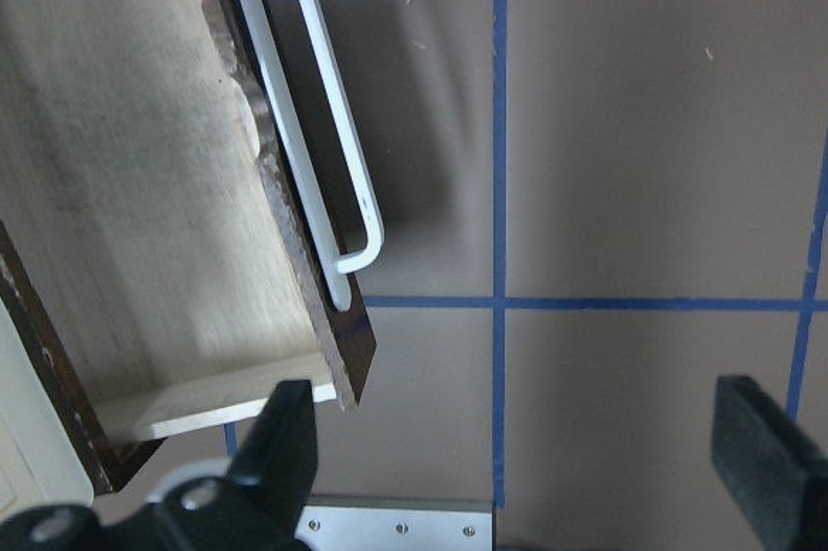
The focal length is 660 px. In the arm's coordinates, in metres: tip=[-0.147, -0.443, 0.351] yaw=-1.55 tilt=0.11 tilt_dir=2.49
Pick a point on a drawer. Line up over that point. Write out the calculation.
Drawer: pixel (142, 177)
Where the gripper would land: (522, 151)
Error right in the image ≈ -0.219 m
Error up in the image ≈ 0.008 m, after correcting for the viewing angle (in raw pixels, the point is below the landing spot)
Image right, in the arm's axes = (cos(yaw), sin(yaw)) = (cos(-1.55), sin(-1.55)) = (0.021, -1.000)
Image up, in the arm's axes = (-sin(yaw), cos(yaw)) = (1.000, 0.021)
Move = error right × image right + error up × image up = -0.219 × (0.021, -1.000) + 0.008 × (1.000, 0.021) = (0.003, 0.219) m
Target = tip + move = (-0.147, -0.443) + (0.003, 0.219) = (-0.144, -0.224) m
Distance to move = √(0.003² + 0.219²) = 0.219 m
Lined up already (within 0.02 m)? 0.219 ≥ 0.02, so no
